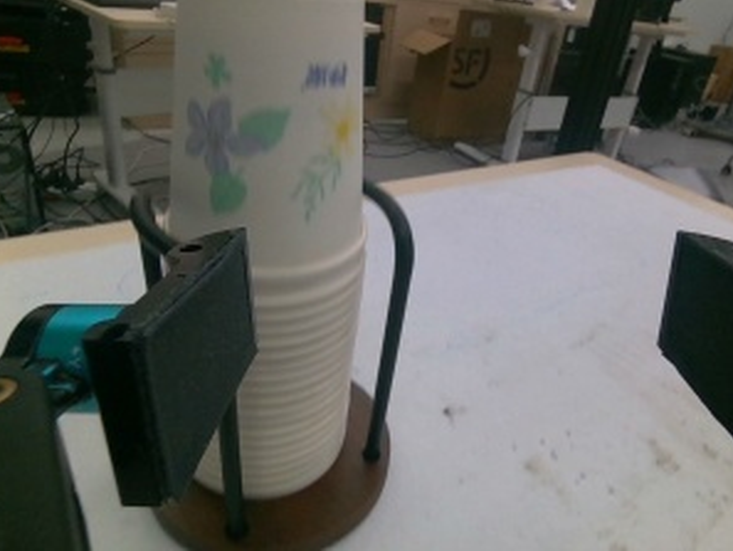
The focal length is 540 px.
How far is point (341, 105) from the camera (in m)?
0.157
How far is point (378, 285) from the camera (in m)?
0.390
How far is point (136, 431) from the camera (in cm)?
6.6
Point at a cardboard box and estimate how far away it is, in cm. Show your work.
Pixel: (470, 63)
Endpoints: (465, 11), (465, 137)
Size in the image = 137 - 11 = 126 px
Real size ≈ 62.0 cm
Distance = focal length × real size / size in the image = 540 × 62.0 / 126 = 265.7 cm
